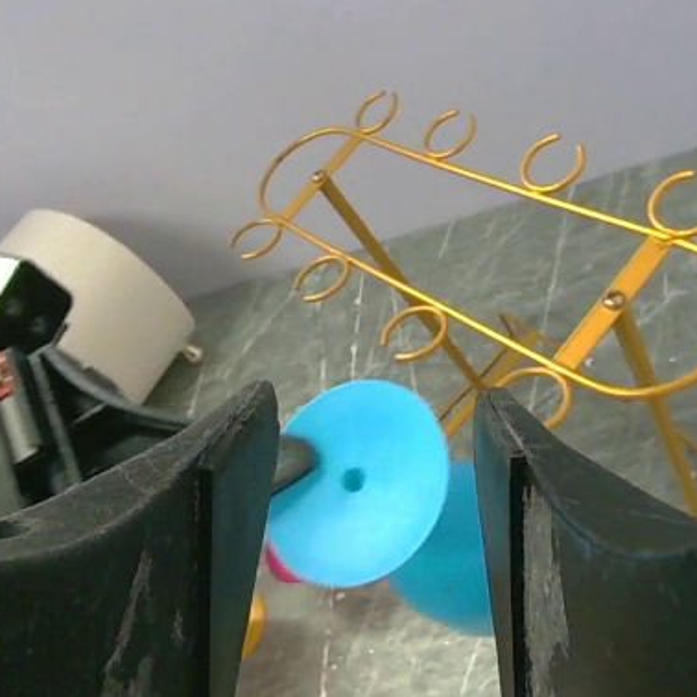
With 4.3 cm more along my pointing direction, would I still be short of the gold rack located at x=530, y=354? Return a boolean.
True
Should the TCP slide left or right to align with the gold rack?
right
